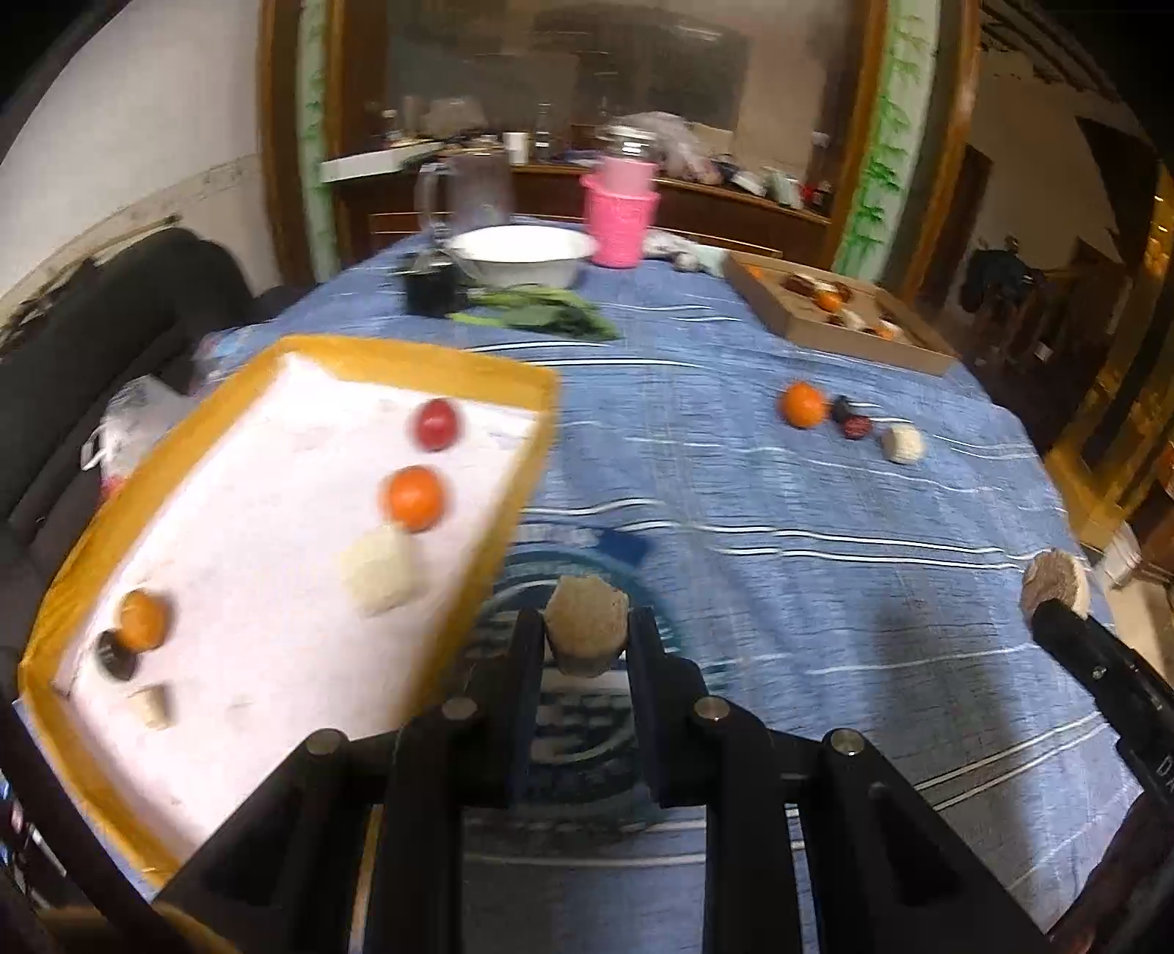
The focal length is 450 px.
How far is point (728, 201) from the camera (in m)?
0.748
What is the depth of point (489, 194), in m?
0.432
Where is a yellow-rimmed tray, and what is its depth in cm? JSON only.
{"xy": [507, 402], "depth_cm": 27.9}
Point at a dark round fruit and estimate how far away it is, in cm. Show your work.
Location: (438, 425)
Endpoints: (412, 432), (458, 417)
Apparent size = sqrt((458 - 412)^2 + (432 - 417)^2) = 48 px
Actual size: about 2.8 cm
Depth = focal length * actual size / apparent size = 450 * 2.8 / 48 = 26.2 cm
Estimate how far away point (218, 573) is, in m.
0.183
